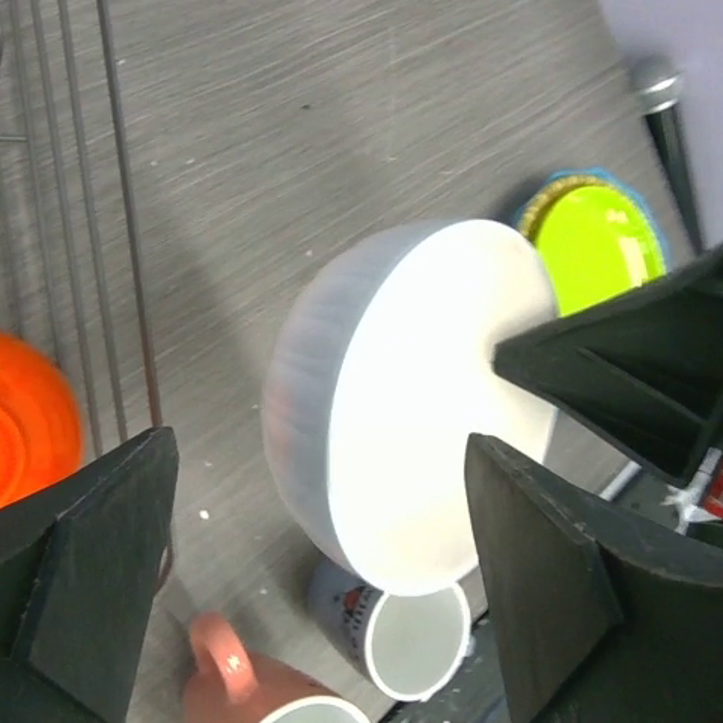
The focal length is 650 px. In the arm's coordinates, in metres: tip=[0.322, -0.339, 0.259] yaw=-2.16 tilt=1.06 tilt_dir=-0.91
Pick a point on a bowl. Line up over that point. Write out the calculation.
Bowl: at (399, 407)
Going straight down, the gripper lands at: (106, 434)
Error right in the picture ≈ 0.045 m
Error up in the picture ≈ 0.010 m
Picture right, in the arm's axes = (cos(yaw), sin(yaw)) = (cos(-2.16), sin(-2.16)) = (-0.556, -0.831)
Picture up, in the arm's axes = (-sin(yaw), cos(yaw)) = (0.831, -0.556)
Move = error right * picture right + error up * picture up = 0.045 * (-0.556, -0.831) + 0.010 * (0.831, -0.556) = (-0.017, -0.043) m
Target = tip + move = (0.322, -0.339) + (-0.017, -0.043) = (0.305, -0.382) m
Distance to move = sqrt((-0.017)^2 + (-0.043)^2) = 0.046 m
Lined up before moving (within 0.02 m)? 0.046 >= 0.02, so no
